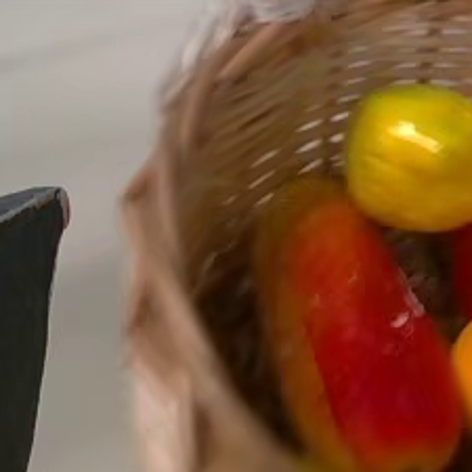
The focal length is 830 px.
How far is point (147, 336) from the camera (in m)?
0.170
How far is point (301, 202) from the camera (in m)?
0.261
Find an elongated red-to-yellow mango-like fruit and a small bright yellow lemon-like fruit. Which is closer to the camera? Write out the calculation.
Elongated red-to-yellow mango-like fruit: pixel (347, 336), depth ~ 21.7 cm
Small bright yellow lemon-like fruit: pixel (424, 156), depth ~ 24.9 cm
Depths: 21.7 < 24.9
Closer: elongated red-to-yellow mango-like fruit
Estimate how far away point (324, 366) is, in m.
0.211
